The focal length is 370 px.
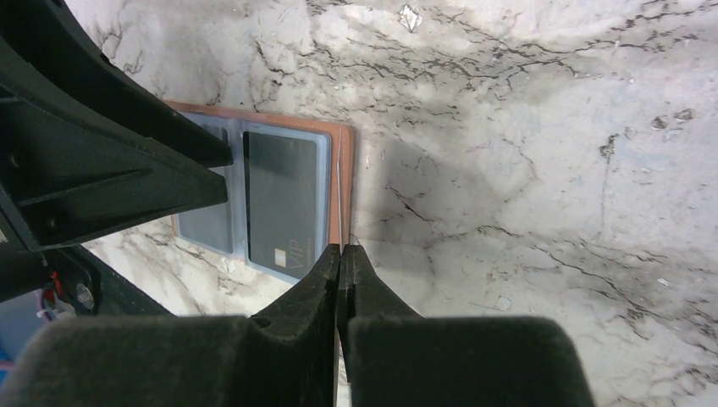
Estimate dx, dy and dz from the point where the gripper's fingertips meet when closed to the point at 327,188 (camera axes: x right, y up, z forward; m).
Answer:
(-0.012, 0.028, 0.052)

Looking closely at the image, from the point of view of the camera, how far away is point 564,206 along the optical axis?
0.15 meters

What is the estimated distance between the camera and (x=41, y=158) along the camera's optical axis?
0.15 meters

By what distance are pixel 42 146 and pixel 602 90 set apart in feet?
0.73

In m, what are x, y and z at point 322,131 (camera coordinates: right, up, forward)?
(-0.021, 0.039, 0.195)

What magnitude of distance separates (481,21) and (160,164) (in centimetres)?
15.3

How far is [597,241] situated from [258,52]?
0.20m

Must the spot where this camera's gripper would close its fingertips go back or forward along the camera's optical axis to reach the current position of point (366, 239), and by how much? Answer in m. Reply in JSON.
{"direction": "forward", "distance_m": 0.058}

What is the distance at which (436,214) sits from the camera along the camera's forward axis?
18.3 centimetres

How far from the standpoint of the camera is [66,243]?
0.16 metres

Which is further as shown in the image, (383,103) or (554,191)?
(383,103)

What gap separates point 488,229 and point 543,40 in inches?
3.24

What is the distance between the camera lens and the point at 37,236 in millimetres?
154

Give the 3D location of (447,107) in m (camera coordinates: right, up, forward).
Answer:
(0.039, 0.045, 0.167)

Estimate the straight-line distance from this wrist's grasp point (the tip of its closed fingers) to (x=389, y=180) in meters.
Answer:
0.06

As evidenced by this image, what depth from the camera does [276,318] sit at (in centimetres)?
7.5

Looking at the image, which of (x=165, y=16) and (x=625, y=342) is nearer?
(x=625, y=342)

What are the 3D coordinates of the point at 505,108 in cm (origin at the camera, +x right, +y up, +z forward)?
(6.1, 4.2, 15.5)

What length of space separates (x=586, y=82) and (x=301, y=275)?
17.7cm

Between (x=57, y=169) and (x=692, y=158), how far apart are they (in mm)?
250

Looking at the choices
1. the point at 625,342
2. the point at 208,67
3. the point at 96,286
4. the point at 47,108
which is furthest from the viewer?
the point at 96,286

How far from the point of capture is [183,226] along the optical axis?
10.96 inches

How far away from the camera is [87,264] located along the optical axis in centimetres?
38.5

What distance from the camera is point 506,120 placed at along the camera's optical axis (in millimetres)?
157

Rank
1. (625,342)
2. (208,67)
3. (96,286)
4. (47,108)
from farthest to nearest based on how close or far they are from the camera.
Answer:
1. (96,286)
2. (208,67)
3. (625,342)
4. (47,108)

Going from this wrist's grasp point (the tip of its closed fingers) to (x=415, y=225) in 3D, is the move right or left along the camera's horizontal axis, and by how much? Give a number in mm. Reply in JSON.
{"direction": "right", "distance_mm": 35}
